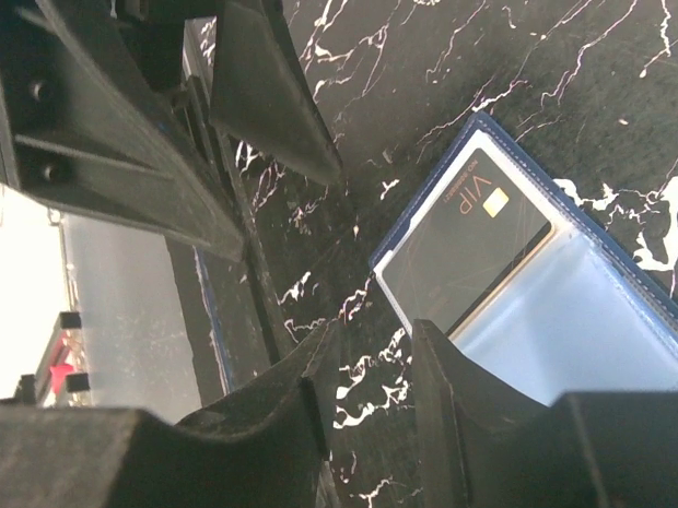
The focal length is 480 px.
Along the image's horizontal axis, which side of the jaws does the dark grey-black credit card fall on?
right
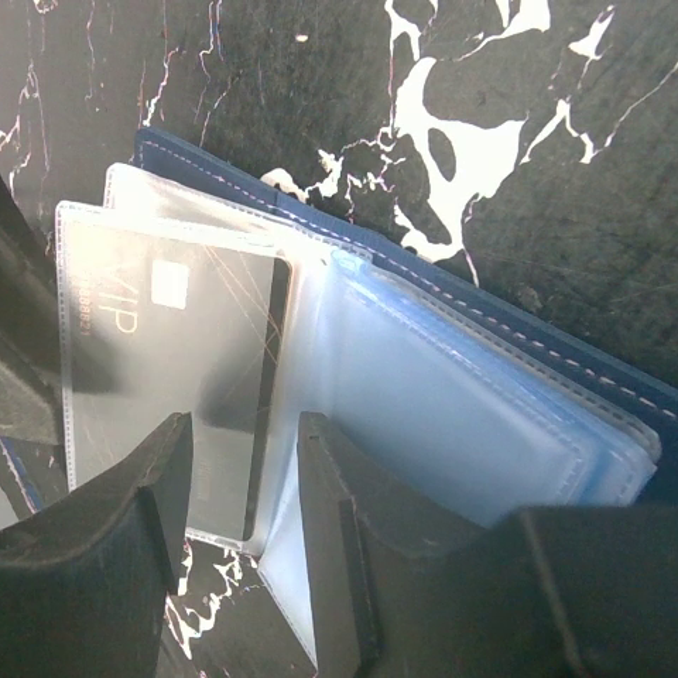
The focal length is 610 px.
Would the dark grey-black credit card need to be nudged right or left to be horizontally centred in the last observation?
right
